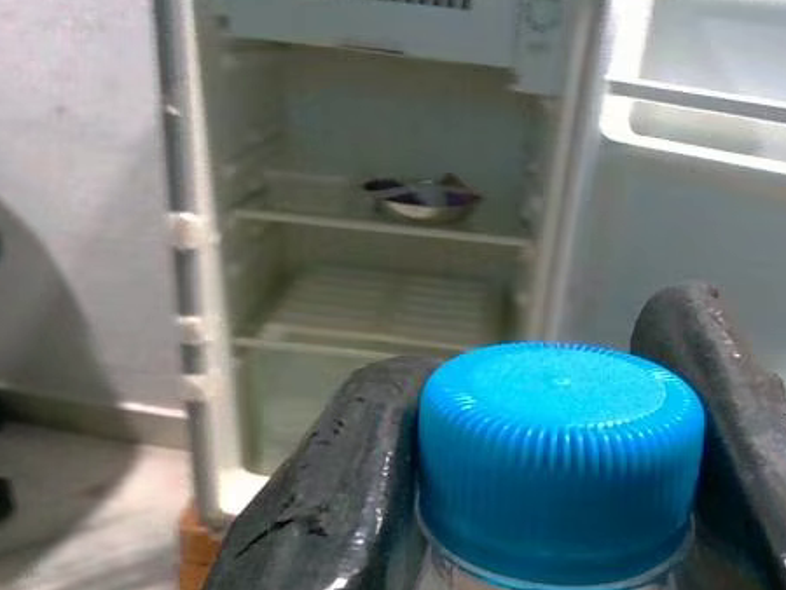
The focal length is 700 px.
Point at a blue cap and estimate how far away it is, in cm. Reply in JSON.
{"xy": [563, 449], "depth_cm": 6.5}
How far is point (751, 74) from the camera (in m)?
0.59
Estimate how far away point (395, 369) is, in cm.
8.4
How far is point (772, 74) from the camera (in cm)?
58.5
